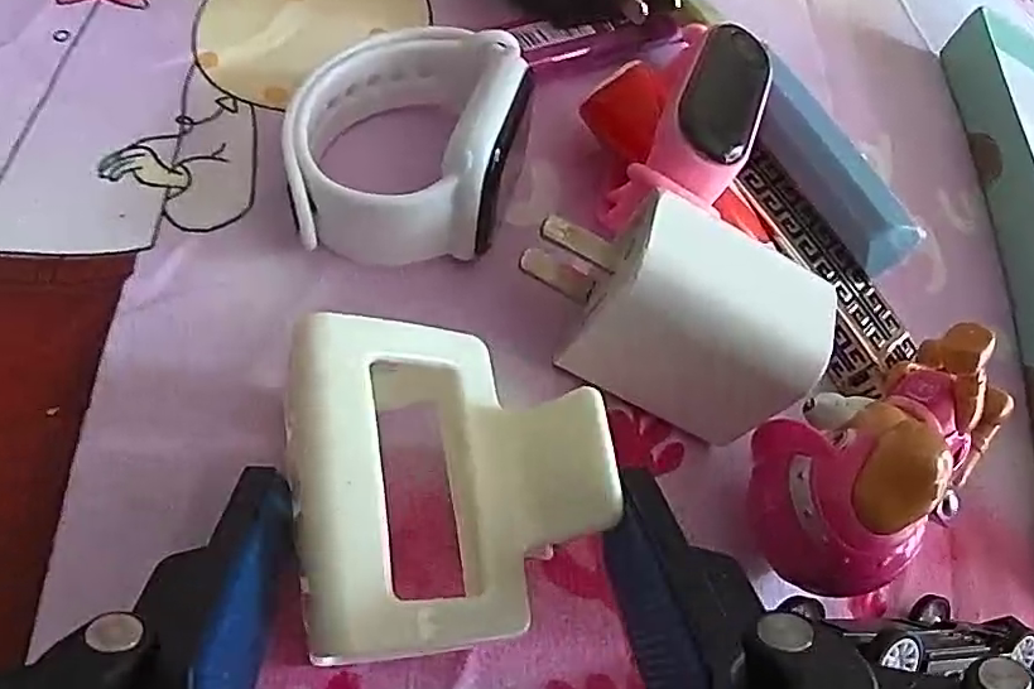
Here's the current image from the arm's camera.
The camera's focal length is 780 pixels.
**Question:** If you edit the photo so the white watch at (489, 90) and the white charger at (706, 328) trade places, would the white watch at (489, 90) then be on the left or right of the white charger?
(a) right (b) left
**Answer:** (a) right

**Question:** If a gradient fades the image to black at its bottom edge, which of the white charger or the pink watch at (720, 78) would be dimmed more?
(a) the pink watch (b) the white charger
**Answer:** (b) the white charger

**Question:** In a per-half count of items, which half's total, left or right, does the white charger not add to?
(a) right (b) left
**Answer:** (b) left

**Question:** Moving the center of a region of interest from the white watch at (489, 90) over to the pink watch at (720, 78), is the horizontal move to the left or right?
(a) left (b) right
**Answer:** (b) right

